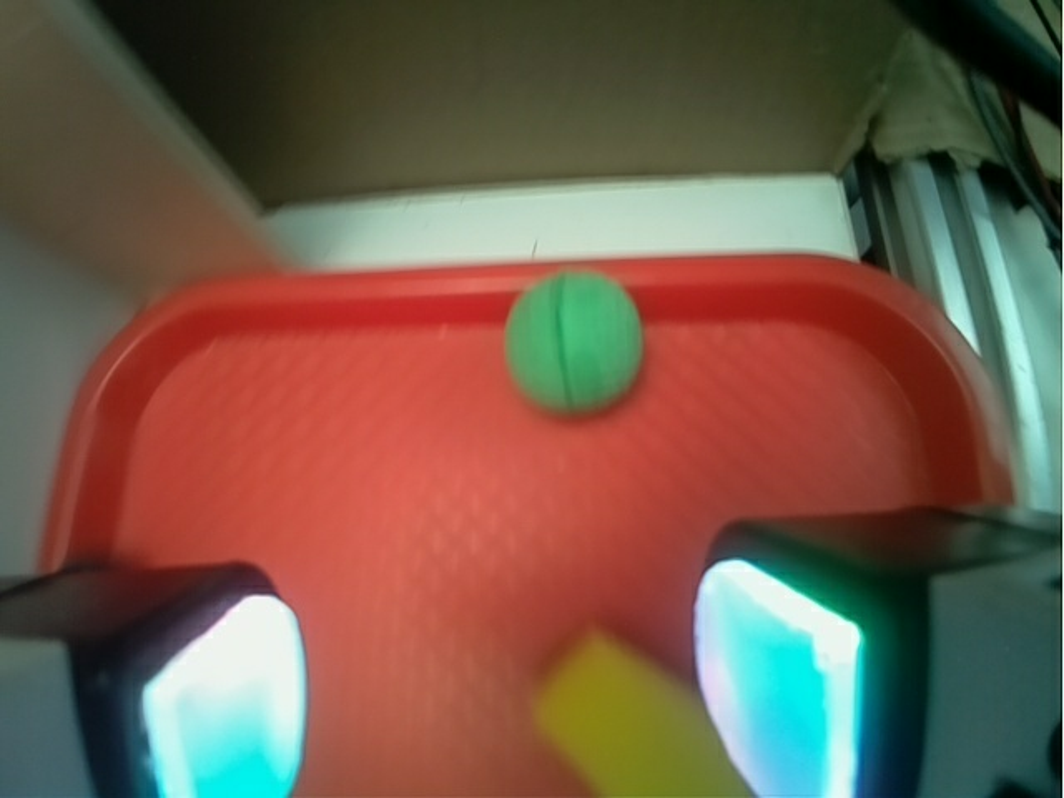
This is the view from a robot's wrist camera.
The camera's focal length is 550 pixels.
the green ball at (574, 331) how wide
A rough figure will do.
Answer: 4 cm
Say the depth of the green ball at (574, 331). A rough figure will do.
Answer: 15 cm
